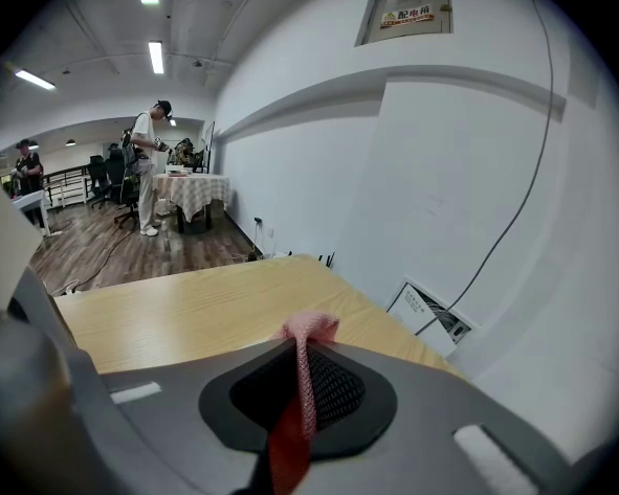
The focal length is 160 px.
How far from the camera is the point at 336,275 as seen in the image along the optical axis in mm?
340

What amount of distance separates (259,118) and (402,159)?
167.6cm

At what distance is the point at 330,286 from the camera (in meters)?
0.299

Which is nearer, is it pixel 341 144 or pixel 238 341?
pixel 238 341

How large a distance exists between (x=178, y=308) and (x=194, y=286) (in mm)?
47

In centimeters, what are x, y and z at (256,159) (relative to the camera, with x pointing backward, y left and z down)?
(-157.9, 57.6, -97.7)

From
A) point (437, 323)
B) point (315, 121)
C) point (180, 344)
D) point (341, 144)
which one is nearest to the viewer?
point (180, 344)

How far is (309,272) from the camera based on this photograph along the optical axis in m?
0.325

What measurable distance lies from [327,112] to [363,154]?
0.427m

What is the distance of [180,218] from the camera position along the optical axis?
5.741 feet

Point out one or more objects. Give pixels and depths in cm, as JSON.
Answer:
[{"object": "pink cloth", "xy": [302, 353], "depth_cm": 9.0}]

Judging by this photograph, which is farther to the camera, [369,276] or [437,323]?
[369,276]

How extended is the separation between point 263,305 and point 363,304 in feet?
0.584

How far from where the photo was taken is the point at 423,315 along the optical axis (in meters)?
0.427

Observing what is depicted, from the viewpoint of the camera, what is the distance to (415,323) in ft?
1.462

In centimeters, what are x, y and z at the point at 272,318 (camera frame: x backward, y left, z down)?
(-19.7, 4.9, 9.6)

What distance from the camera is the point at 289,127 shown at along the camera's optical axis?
43.74 inches

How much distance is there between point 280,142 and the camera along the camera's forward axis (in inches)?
48.09
